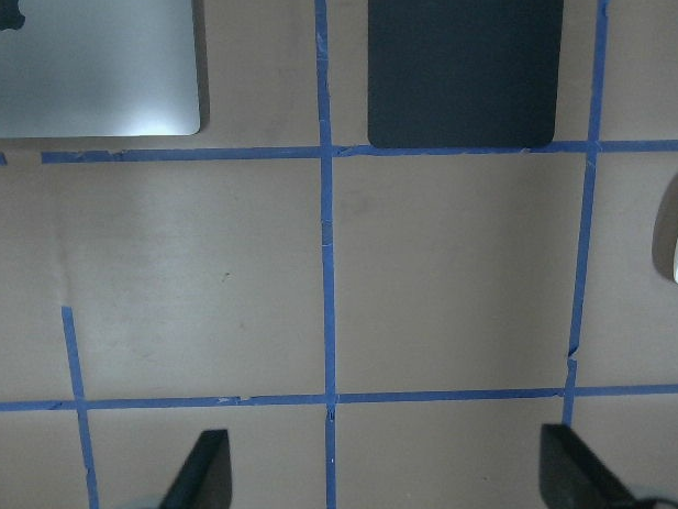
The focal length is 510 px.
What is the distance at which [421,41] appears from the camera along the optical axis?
1.421 ft

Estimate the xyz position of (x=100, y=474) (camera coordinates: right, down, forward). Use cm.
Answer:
(-24.3, 22.4, 52.2)

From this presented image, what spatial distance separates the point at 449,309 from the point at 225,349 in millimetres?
218

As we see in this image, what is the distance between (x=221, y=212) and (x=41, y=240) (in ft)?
0.55

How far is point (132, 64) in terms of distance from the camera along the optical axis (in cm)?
43.0

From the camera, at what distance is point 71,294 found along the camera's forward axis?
1.576 ft

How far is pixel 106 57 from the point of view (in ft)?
1.41

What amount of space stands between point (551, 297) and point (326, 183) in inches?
9.41

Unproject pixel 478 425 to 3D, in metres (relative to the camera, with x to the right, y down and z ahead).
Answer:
(0.141, 0.173, 0.515)

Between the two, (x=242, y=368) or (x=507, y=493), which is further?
(x=507, y=493)

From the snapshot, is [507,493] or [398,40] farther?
[507,493]

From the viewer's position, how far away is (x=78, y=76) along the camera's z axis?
0.43 m

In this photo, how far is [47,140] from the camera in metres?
0.45

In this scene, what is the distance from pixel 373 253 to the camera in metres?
0.47

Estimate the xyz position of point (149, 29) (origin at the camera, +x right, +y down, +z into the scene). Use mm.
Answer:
(-157, -187, 424)

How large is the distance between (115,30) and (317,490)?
1.547 feet

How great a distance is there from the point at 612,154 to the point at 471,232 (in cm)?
14.2

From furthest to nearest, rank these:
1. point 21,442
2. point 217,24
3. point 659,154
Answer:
1. point 21,442
2. point 659,154
3. point 217,24

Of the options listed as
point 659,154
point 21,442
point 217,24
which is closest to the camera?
point 217,24

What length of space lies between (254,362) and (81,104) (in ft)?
0.91

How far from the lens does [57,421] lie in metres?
0.51

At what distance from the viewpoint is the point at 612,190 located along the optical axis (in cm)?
46.4

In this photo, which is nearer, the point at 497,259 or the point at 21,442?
the point at 497,259
